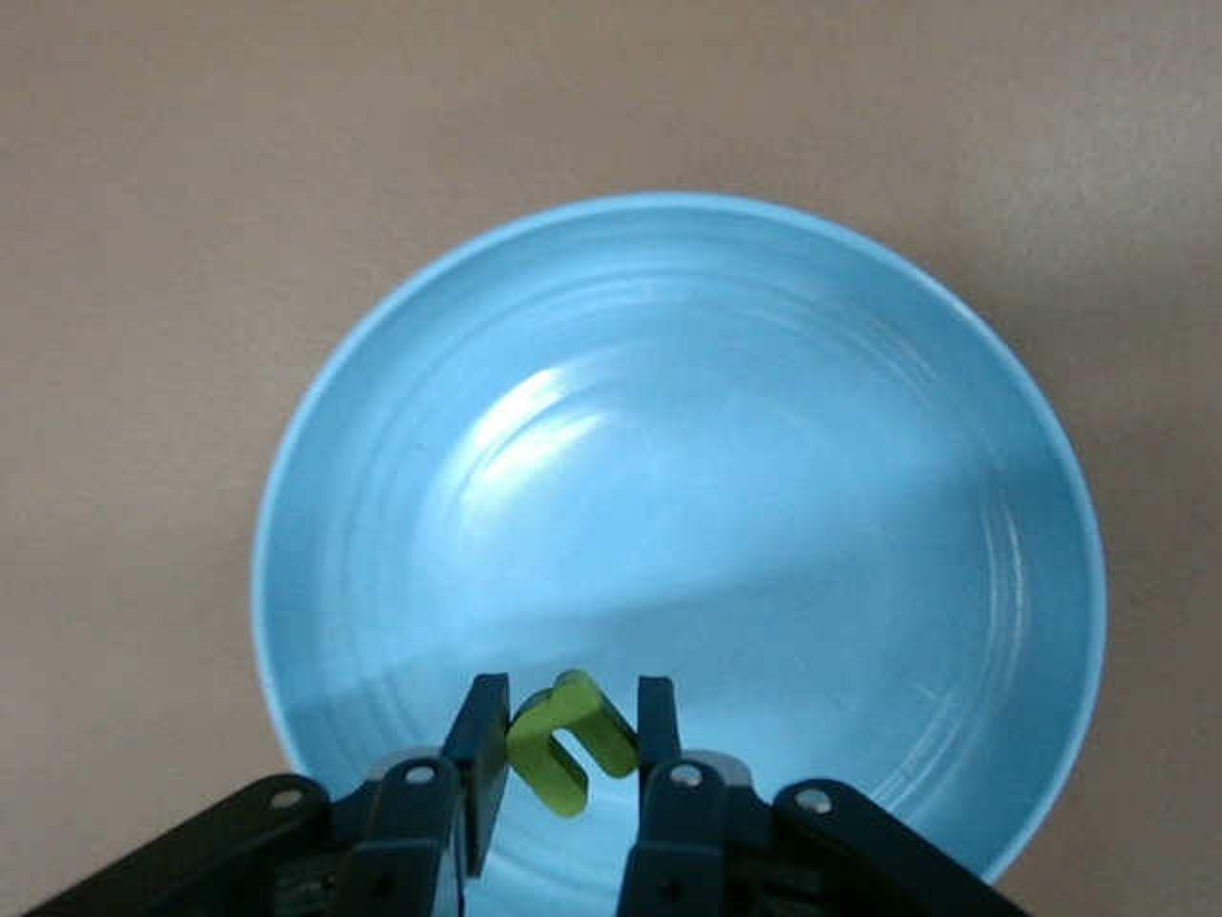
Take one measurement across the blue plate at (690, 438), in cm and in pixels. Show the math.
Real size: about 18.9 cm
Opposite edges: (276, 461), (1101, 568)
Apparent size = sqrt((1101 - 276)^2 + (568 - 461)^2) = 832 px
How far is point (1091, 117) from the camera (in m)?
0.174
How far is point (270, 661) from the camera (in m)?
0.181
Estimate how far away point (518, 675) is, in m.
0.202
